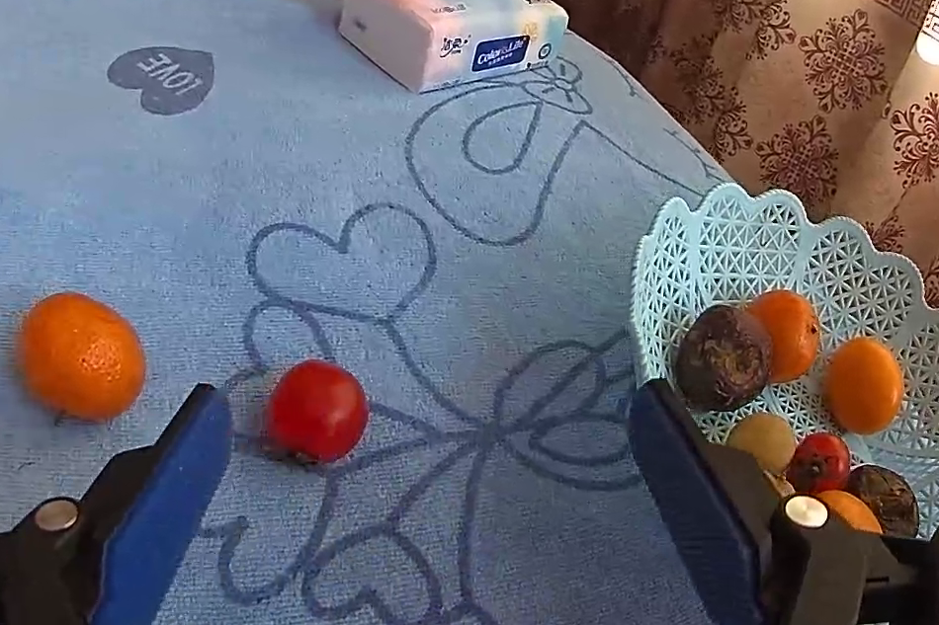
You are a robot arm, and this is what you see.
[INFO] depth at the cherry tomato @ <318, 414>: 0.16 m
[INFO] width (the cherry tomato @ <318, 414>): 0.03 m
[INFO] which farther the orange @ <82, 365> or the dark brown fruit @ <725, 351>: the dark brown fruit
